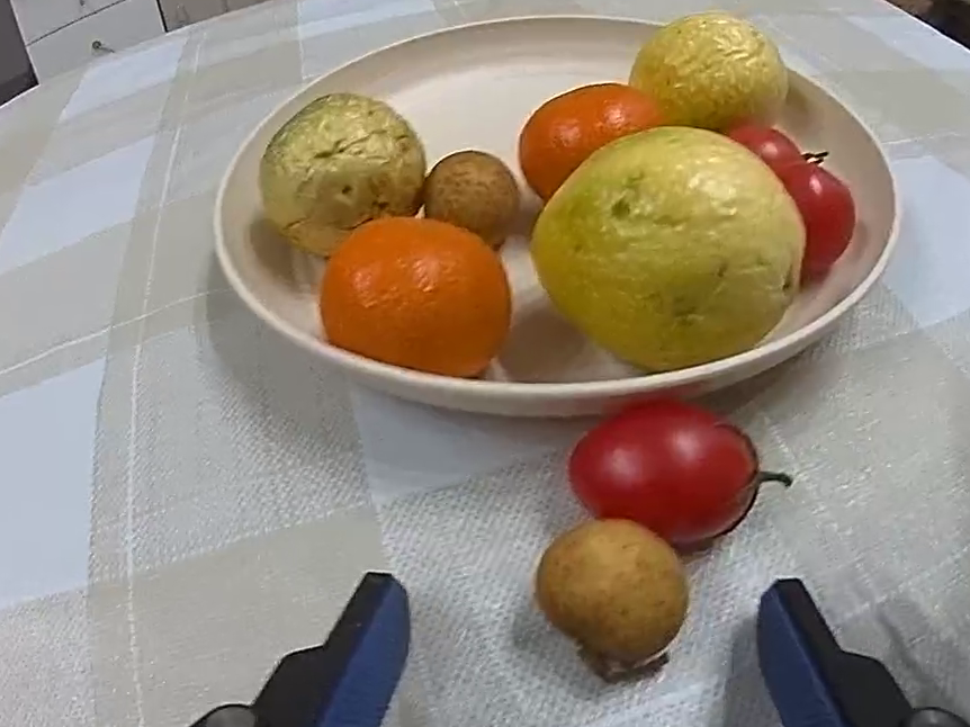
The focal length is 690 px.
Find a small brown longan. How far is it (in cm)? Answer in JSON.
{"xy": [613, 592], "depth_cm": 12.9}
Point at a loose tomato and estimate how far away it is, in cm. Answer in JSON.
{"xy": [664, 470], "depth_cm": 14.6}
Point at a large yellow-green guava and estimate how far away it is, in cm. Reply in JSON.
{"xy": [667, 249], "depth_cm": 14.7}
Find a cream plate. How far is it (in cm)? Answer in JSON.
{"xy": [870, 198], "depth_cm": 21.5}
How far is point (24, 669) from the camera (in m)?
0.132
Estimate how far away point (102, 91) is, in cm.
35.1
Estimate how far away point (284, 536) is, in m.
0.162
